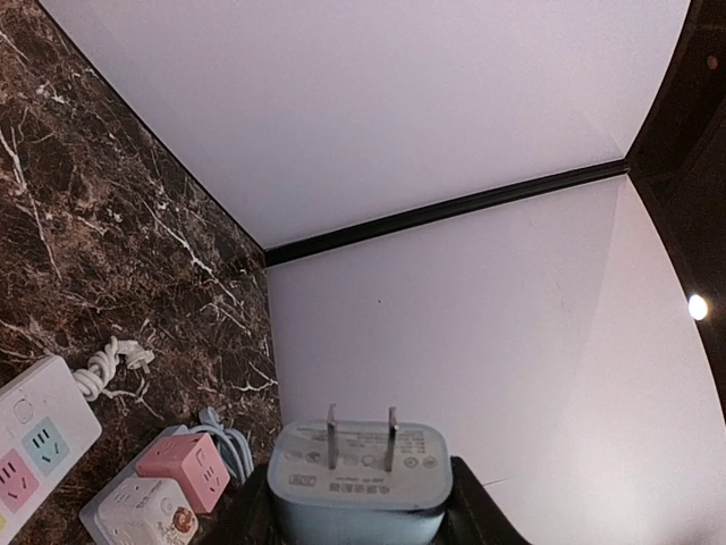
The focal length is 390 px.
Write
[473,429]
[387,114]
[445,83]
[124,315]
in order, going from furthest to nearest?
[473,429]
[387,114]
[445,83]
[124,315]

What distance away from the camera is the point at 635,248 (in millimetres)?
748

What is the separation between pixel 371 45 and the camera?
482mm

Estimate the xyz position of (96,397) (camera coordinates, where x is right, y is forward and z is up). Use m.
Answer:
(-0.244, 0.302, -0.118)

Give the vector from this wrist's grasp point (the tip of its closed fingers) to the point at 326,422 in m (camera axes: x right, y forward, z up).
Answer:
(-0.009, 0.000, 0.017)

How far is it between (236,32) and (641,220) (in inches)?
37.01

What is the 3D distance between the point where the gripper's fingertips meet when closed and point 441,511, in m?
0.026

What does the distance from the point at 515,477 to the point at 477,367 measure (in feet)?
0.787

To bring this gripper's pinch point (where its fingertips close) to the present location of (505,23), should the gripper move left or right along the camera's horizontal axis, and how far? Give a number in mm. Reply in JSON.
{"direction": "right", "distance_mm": 221}

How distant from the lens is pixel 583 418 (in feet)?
2.128

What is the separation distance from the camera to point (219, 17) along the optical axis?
394 mm

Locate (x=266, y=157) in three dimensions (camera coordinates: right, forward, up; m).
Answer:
(-0.152, 0.646, 0.202)

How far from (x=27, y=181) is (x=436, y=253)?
771 millimetres

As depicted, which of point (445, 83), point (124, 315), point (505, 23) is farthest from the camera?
point (445, 83)

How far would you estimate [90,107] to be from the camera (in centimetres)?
36.6

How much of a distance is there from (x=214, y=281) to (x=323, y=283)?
0.328m

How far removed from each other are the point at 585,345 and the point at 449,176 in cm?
46.1

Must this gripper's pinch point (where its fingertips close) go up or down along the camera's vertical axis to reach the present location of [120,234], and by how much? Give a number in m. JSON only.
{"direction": "up", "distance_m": 0.100}

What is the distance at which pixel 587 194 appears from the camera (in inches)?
32.60

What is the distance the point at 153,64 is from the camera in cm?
42.4

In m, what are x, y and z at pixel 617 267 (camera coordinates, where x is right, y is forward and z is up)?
(0.599, 0.744, 0.015)

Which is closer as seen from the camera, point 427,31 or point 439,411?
point 427,31

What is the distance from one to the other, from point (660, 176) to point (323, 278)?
2703 millimetres

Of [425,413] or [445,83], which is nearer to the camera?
[445,83]

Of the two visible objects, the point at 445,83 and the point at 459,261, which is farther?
the point at 459,261

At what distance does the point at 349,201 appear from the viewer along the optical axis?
81.1 cm

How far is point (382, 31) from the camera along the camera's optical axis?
0.462 metres
